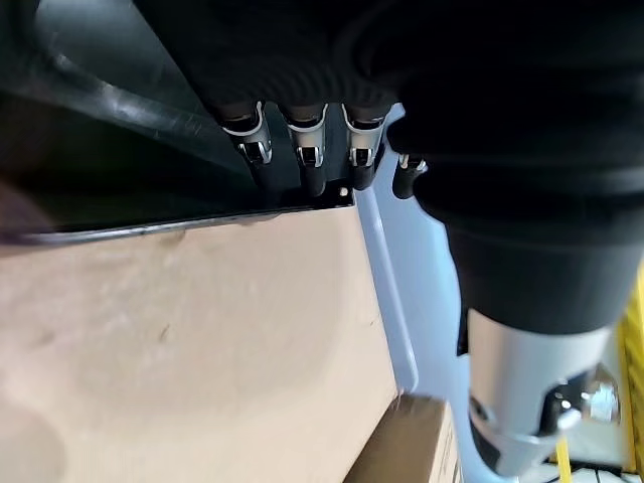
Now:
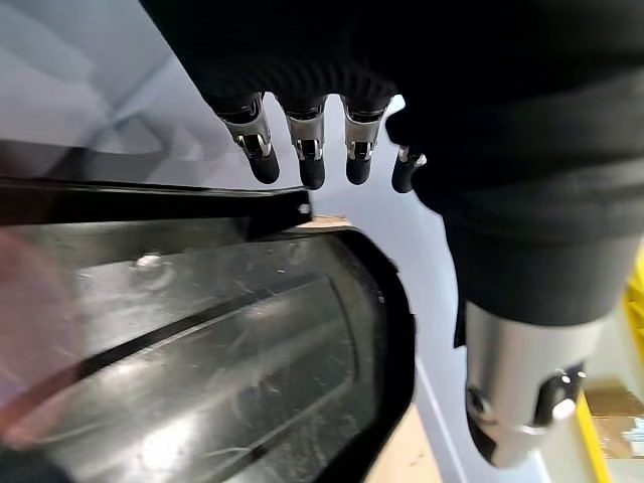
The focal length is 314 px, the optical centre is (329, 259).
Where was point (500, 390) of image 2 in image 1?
on the gripper
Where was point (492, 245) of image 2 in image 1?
on the gripper
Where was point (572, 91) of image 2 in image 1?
on the gripper
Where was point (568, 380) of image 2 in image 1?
on the gripper
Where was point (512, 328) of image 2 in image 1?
on the gripper
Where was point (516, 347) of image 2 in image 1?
on the gripper
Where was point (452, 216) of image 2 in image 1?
on the gripper
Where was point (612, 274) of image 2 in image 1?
on the gripper
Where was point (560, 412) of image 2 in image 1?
on the gripper
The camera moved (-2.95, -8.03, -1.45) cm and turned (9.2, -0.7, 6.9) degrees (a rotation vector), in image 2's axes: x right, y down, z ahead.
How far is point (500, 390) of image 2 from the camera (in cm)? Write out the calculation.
Match in image 1: it moves with the camera, so can't triangulate
Depth by eye ≈ 7.7 cm
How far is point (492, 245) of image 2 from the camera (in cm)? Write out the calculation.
Match in image 1: it moves with the camera, so can't triangulate
Depth by eye ≈ 6.3 cm
